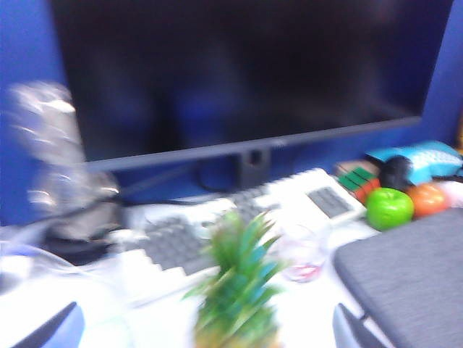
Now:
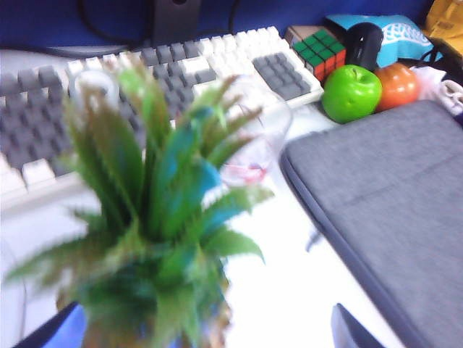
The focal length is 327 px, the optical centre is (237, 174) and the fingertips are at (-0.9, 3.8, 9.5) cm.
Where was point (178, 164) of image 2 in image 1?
[248, 244]
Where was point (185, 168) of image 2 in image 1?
[251, 246]
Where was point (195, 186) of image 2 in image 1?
[254, 253]
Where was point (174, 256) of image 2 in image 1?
[248, 287]
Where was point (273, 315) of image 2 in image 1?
out of view
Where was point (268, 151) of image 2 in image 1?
[319, 254]
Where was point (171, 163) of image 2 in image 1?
[245, 244]
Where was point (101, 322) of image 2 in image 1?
[211, 323]
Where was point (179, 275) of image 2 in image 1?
[250, 297]
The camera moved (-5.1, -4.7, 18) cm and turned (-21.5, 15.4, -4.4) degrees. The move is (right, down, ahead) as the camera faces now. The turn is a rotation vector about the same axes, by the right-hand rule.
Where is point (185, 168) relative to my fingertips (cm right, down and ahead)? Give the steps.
Same point in image 1: (251, 246)
Lens distortion: small
With the camera's turn undone = (251, 246) rotated by (21.5, -15.4, 4.4) degrees = (160, 119)
Shift in y = 119 - 168 = -49 px
Pixels from centre = 119 - 174 = -55 px
Depth = (focal length * move down - pixels from centre * move ahead) / shift = (327 * (-4.7) - (-55) * 18) / (-49) = (-1536.9 - (-990)) / (-49) = -546.9 / (-49) = 11.2 cm
Right of the camera = (x - centre x) * depth / focal length = (185 - 237) * 11.2 / 327 = -1.8 cm
Down from the camera = (y - centre y) * depth / focal length = (168 - 174) * 11.2 / 327 = -0.2 cm
From the fingertips = (right, down, depth) - fingertips = (-1.8, -0.2, 11.2) - (-0.9, 3.8, 9.5) = (-0.9, -4.0, 1.7) cm
If I closed now, would that point be between the fingertips? no
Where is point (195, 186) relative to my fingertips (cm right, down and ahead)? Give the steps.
Same point in image 1: (254, 253)
Lens distortion: small
With the camera's turn undone = (254, 253) rotated by (21.5, -15.4, 4.4) degrees = (163, 126)
Shift in y = 126 - 186 = -60 px
Pixels from centre = 126 - 174 = -48 px
Depth = (focal length * move down - pixels from centre * move ahead) / shift = (327 * (-4.7) - (-48) * 18) / (-60) = (-1536.9 - (-864)) / (-60) = -672.9 / (-60) = 11.2 cm
Right of the camera = (x - centre x) * depth / focal length = (195 - 237) * 11.2 / 327 = -1.4 cm
Down from the camera = (y - centre y) * depth / focal length = (186 - 174) * 11.2 / 327 = 0.4 cm
From the fingertips = (right, down, depth) - fingertips = (-1.4, 0.4, 11.2) - (-0.9, 3.8, 9.5) = (-0.5, -3.4, 1.7) cm
If I closed now, would that point be between the fingertips? no
